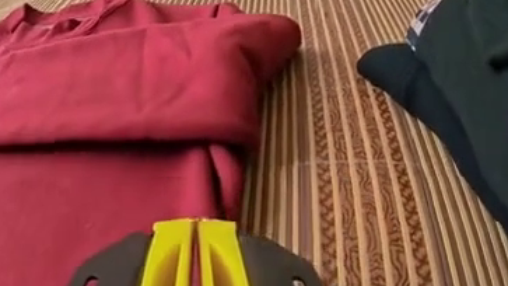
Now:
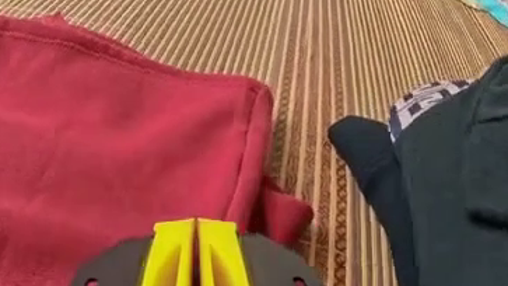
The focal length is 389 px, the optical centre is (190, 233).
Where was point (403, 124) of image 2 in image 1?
[418, 31]
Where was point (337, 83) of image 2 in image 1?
[355, 29]
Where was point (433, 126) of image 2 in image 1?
[441, 19]
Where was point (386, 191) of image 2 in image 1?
[422, 92]
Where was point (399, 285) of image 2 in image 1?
[463, 175]
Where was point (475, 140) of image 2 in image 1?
[474, 7]
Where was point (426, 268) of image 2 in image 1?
[474, 133]
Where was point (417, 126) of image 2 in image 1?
[429, 26]
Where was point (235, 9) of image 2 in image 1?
out of view
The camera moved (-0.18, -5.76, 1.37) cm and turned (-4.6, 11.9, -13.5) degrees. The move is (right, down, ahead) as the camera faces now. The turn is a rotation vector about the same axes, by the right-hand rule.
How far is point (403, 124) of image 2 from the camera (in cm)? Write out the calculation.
Same point in image 1: (418, 31)
Lens distortion: too large to triangulate
Depth by eye ≈ 26.8 cm
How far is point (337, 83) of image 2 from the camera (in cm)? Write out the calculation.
Same point in image 1: (355, 29)
Lens distortion: too large to triangulate
Depth by eye ≈ 39.6 cm
